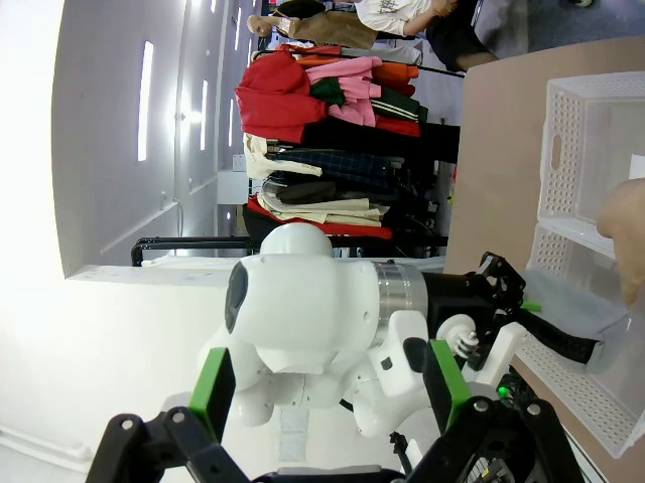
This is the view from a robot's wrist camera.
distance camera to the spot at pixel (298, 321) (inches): 11.6
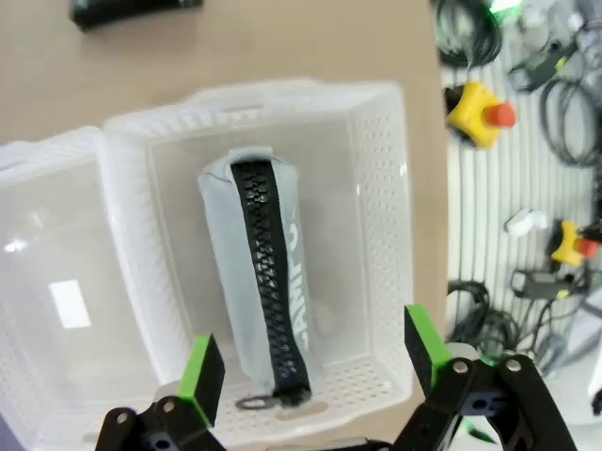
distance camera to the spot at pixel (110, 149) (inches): 7.8
